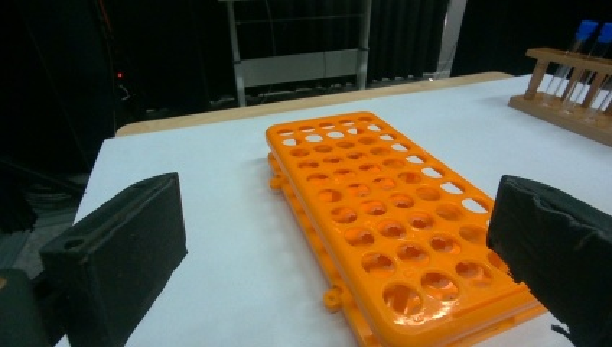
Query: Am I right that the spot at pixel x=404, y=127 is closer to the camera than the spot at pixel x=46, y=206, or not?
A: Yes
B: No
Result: A: Yes
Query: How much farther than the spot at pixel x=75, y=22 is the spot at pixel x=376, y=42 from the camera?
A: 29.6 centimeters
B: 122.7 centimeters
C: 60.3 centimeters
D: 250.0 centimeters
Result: B: 122.7 centimeters
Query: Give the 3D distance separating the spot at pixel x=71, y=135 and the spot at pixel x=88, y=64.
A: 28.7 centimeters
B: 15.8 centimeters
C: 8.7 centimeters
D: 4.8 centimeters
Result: A: 28.7 centimeters
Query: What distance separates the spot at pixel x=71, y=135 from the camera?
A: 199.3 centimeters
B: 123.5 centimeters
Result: B: 123.5 centimeters
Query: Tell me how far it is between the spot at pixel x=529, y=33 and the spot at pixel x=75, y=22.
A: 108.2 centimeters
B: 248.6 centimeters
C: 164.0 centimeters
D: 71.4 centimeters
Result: C: 164.0 centimeters
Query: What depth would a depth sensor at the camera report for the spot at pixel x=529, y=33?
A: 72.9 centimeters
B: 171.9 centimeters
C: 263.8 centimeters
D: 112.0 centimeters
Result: D: 112.0 centimeters
